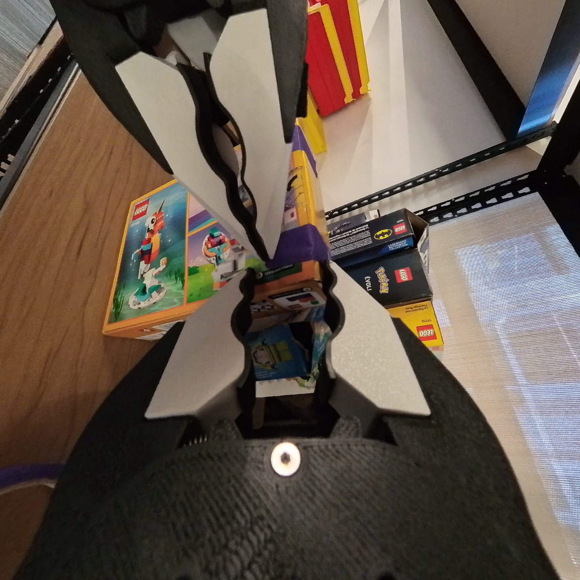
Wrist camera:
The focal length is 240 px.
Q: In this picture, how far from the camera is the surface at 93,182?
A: 22.8 cm
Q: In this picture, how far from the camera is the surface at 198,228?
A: 19.4 cm
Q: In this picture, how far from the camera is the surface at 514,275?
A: 51.9 cm
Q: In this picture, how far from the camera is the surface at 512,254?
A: 52.9 cm
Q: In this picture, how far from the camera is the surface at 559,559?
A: 38.2 cm
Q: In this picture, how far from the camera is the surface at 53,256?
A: 18.9 cm
